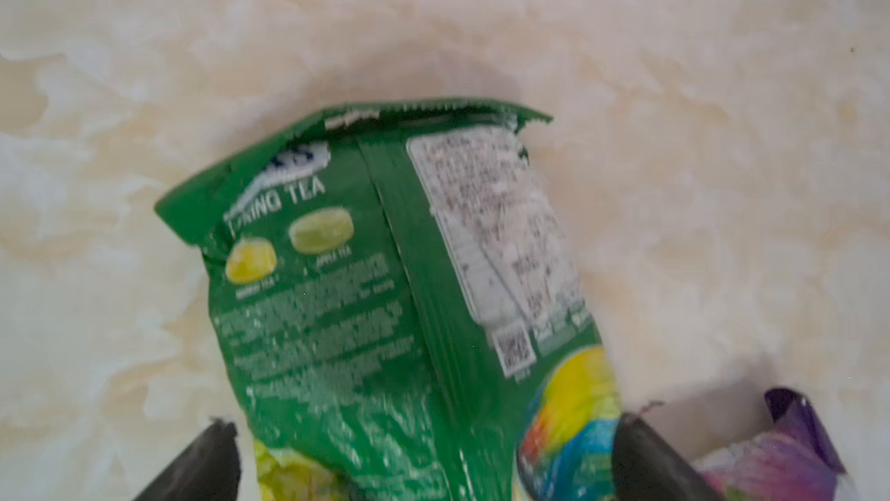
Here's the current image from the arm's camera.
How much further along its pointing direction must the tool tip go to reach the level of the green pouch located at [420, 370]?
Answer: 3 centimeters from the fingertips.
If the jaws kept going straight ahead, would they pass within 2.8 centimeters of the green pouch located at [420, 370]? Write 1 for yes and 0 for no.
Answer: 1
